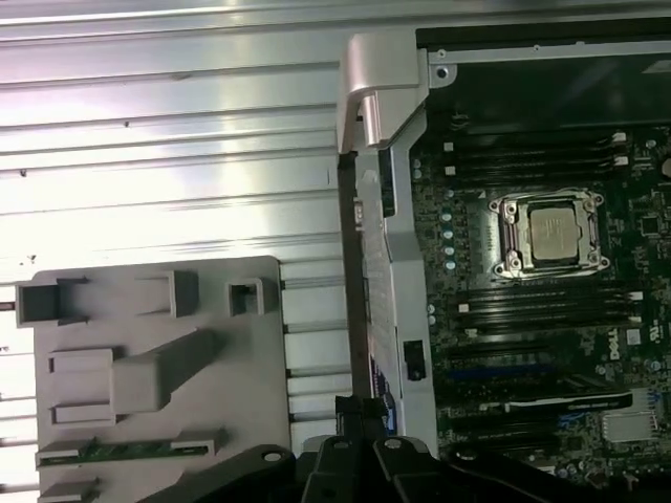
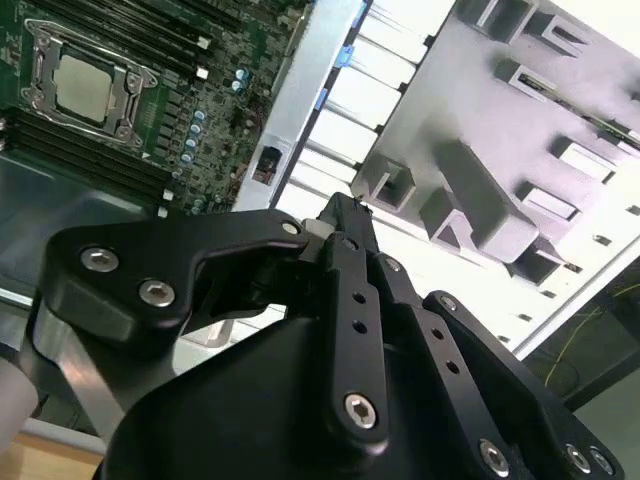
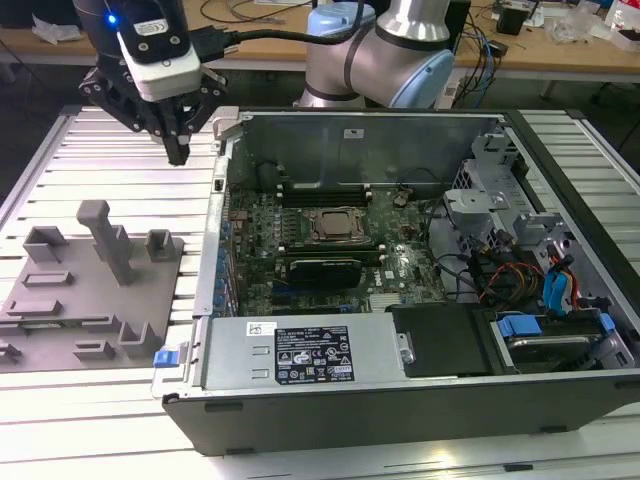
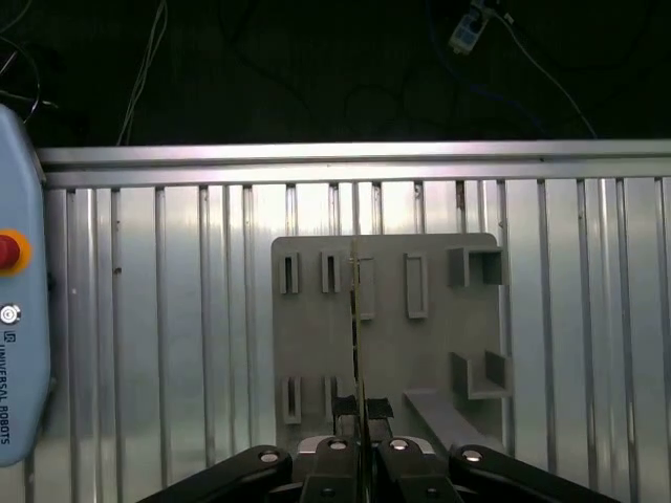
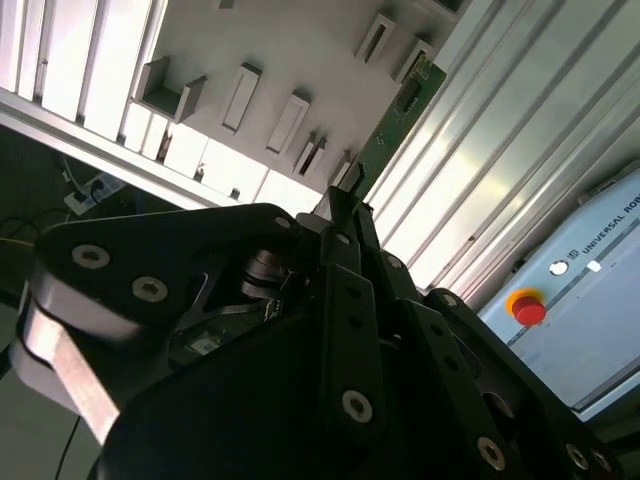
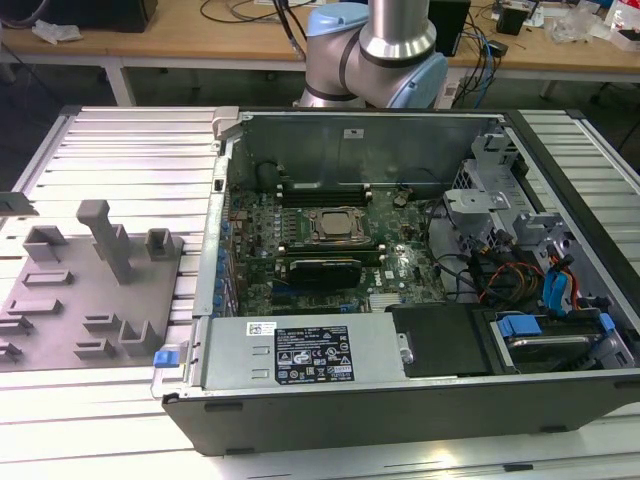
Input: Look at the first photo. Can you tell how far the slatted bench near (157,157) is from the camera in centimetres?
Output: 37.4
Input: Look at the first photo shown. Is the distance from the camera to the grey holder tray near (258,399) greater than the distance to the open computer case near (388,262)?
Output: yes
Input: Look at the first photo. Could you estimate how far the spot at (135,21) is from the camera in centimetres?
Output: 37.9
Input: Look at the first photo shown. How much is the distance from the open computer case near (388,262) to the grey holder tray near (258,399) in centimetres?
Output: 21.5
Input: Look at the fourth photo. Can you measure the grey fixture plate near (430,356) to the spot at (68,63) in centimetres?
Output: 136.0
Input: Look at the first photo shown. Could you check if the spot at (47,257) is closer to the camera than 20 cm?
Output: no
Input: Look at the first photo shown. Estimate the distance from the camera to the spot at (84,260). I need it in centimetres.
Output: 36.9
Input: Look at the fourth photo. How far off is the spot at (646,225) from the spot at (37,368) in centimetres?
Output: 56.0
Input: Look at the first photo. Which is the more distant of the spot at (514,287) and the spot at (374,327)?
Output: spot at (514,287)
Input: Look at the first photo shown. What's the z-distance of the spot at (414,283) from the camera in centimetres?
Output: 20.5
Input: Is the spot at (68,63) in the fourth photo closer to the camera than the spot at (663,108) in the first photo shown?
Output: no
